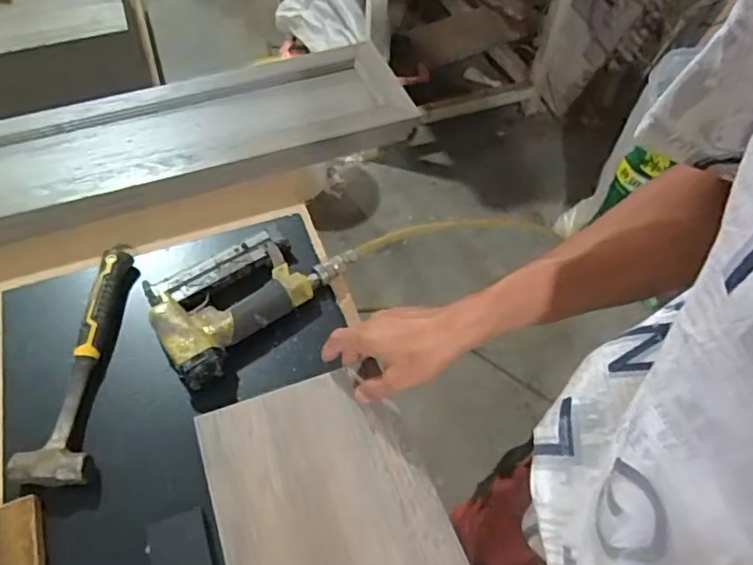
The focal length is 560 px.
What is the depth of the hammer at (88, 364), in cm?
60.1
